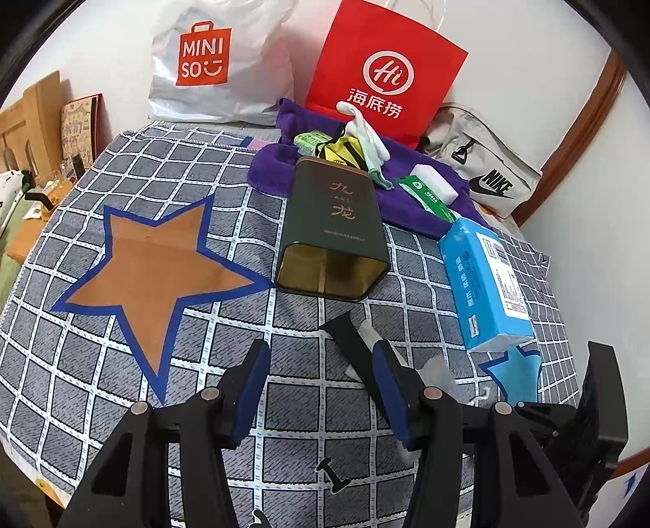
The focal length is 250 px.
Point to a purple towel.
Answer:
(410, 203)

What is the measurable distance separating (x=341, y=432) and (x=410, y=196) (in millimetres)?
331

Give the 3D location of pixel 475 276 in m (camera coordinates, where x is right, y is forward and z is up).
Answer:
(0.168, 0.236, 0.007)

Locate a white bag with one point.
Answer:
(211, 61)

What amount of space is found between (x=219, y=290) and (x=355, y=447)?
6.29 inches

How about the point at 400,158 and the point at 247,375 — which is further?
the point at 400,158

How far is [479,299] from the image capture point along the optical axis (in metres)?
0.224

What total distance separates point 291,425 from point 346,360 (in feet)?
0.222

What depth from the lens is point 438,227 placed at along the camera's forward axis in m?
0.293

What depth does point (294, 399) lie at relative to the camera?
16.1 centimetres

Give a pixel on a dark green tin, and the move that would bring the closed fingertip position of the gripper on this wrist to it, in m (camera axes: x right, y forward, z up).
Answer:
(333,228), offset (0.009, 0.044, 0.073)

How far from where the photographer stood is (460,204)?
1.213 ft

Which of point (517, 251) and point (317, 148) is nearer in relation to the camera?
point (317, 148)

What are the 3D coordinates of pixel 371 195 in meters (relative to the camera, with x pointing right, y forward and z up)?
(0.046, 0.215, 0.079)

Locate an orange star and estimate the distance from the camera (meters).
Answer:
(163, 260), 0.182 meters

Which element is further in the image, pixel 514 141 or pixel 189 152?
pixel 514 141

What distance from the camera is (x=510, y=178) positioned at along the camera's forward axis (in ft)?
1.335

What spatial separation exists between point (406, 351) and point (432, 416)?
153 millimetres

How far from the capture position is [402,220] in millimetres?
289

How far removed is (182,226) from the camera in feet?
0.675

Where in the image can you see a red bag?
[386, 69]

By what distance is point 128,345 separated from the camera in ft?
0.456

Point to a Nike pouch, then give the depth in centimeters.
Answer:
(488, 179), 41.2 centimeters
